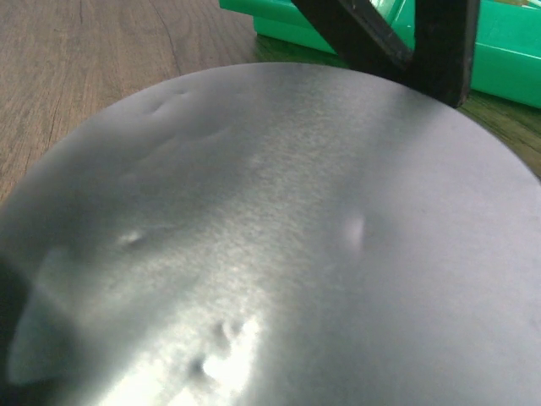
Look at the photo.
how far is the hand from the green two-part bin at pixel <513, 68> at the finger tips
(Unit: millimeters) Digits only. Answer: 163
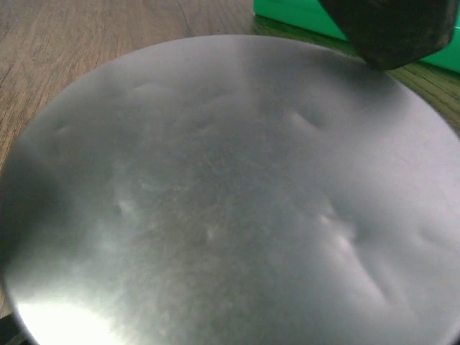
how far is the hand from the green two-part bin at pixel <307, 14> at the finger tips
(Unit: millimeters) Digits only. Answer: 210
